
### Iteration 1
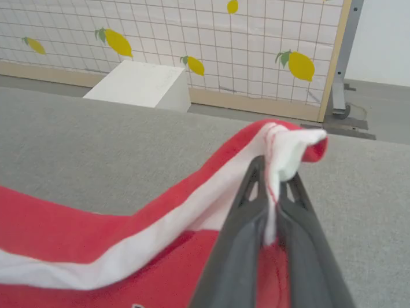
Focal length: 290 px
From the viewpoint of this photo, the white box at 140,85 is 88 cm away.
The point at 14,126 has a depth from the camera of 44 cm.
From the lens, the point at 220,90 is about 94 cm away.
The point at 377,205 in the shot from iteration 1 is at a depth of 28 cm.
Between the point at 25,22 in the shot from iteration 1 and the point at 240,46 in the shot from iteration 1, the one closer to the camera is the point at 240,46 in the shot from iteration 1.

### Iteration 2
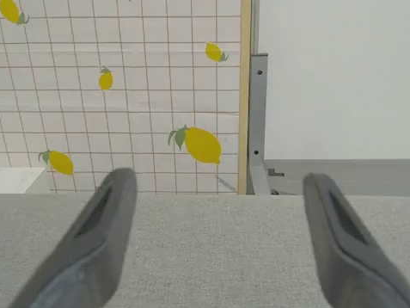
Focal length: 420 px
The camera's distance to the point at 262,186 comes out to 100 cm.
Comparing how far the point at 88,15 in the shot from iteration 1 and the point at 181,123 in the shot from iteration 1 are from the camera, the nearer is the point at 181,123 in the shot from iteration 1.
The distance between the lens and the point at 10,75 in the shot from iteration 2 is 90 cm.
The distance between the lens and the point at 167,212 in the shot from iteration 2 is 42 cm.
